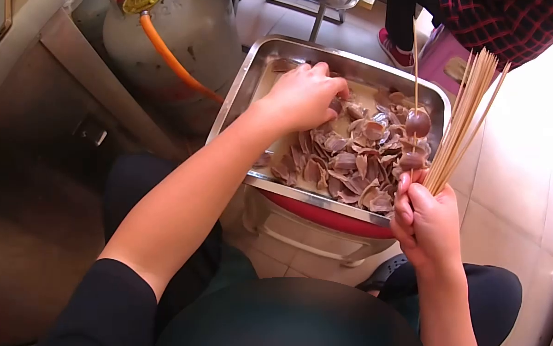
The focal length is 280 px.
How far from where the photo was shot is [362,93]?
46.8 cm

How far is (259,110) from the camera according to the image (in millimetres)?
334

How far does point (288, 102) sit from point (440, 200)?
21.6cm

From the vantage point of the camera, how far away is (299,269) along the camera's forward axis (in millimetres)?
851

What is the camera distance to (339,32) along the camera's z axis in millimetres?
1136

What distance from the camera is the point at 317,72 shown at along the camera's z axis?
0.382m

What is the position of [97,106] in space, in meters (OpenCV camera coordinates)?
(-0.339, -0.128, 0.449)

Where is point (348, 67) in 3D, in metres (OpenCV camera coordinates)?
(0.128, -0.192, 0.477)

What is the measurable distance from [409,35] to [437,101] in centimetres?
72.0

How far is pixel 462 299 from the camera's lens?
247 mm

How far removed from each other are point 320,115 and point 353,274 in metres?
0.636

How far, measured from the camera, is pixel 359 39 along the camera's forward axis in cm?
109.3

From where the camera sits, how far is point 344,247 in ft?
2.783

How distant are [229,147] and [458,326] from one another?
33.5 centimetres

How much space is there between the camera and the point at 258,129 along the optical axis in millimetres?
318

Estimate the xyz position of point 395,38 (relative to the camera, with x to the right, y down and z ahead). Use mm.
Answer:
(476, -546, 978)
